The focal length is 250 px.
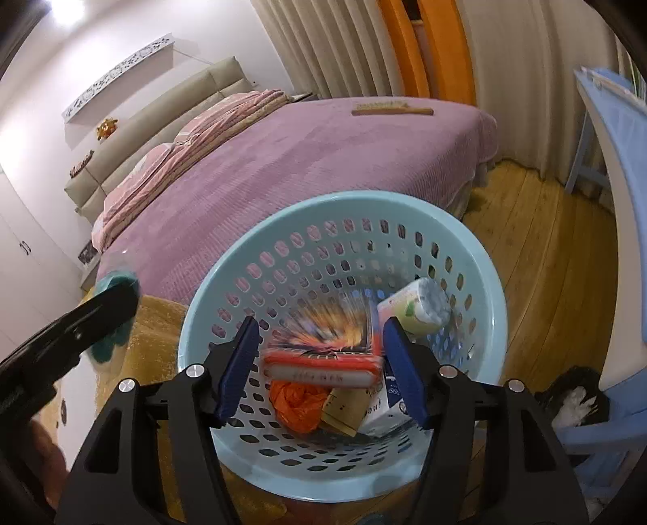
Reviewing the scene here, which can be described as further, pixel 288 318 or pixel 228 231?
pixel 228 231

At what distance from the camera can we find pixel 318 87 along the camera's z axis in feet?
6.321

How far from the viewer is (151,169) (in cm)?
124.6

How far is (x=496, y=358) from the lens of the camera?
0.356ft

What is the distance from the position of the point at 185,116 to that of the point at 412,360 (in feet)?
7.604

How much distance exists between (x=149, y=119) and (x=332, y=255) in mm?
2186

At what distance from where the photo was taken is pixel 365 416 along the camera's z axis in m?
0.210

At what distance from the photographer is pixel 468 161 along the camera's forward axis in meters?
0.712

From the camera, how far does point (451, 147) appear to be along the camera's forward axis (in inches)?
24.46

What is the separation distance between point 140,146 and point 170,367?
2147mm

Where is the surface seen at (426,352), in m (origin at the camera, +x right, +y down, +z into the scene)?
(0.042, 0.036, 0.090)

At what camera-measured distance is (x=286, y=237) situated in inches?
10.90

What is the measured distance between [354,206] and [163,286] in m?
0.594

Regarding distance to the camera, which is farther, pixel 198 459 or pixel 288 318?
pixel 288 318

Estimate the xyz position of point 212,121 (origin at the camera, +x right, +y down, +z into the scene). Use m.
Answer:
(-0.751, -0.957, 1.372)

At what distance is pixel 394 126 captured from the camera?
2.318 feet
